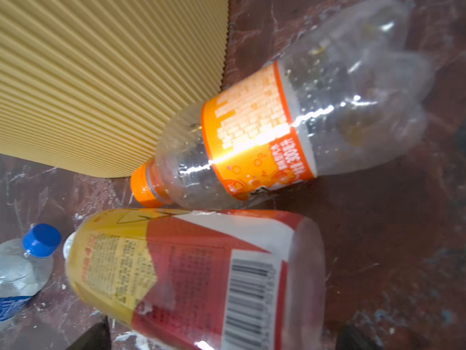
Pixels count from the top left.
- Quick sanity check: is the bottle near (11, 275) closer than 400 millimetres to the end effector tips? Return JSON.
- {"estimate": true}
